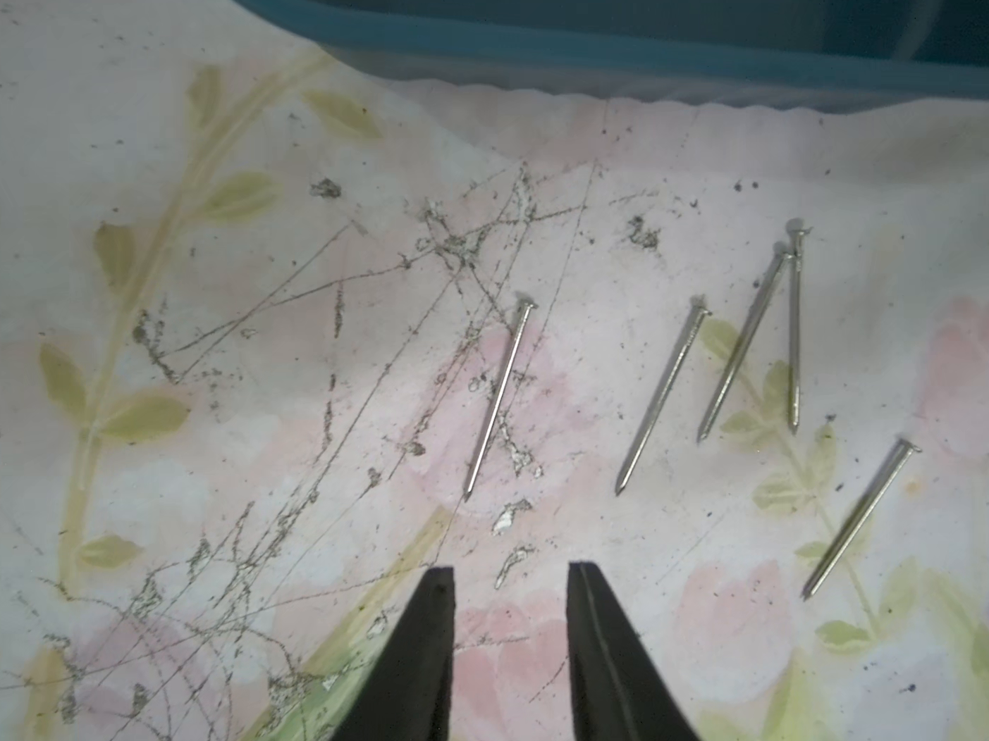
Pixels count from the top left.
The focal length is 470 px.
(1) In this picture, how far from the camera is the nail near (903,448)?
Solution: 19.3cm.
(2) To get my fingers lined up with the nail near (903,448), which way and how far do I move sideways?
Solution: Right 15.9cm.
